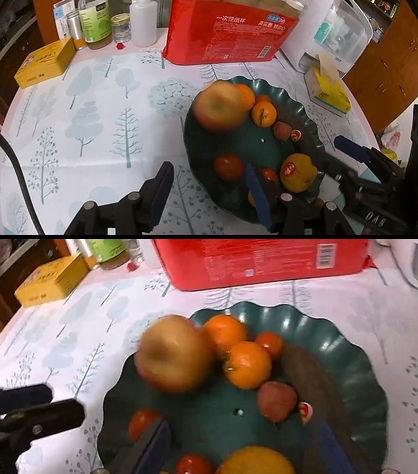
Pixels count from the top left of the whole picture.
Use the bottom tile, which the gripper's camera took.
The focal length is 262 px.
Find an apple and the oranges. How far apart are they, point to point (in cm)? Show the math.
Apple: pixel (174, 353), depth ≈ 20.3 cm
Oranges: pixel (247, 364), depth ≈ 20.7 cm
Offset across the image ≈ 5.8 cm
Depth offset = 20.7 − 20.3 = 0.4 cm
Distance = √(offset across the image² + depth offset²) = √(5.8² + 0.4²) = 5.8 cm
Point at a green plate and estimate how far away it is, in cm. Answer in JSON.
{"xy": [355, 358], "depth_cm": 21.4}
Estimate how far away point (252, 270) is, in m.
0.319
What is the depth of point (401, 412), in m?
0.197
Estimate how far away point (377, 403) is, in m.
0.183
